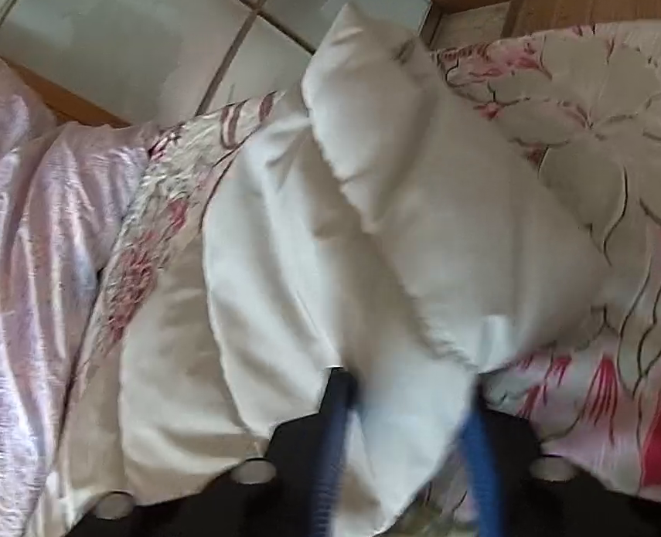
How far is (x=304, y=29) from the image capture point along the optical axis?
3.675 ft

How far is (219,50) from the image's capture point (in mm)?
1003

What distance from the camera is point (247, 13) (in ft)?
3.348

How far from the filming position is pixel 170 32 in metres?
0.925

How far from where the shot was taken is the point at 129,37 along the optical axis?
870 millimetres

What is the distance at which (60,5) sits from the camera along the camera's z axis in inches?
29.76

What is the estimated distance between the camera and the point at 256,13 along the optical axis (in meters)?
1.041

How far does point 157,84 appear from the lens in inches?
36.54

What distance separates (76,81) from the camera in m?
0.809
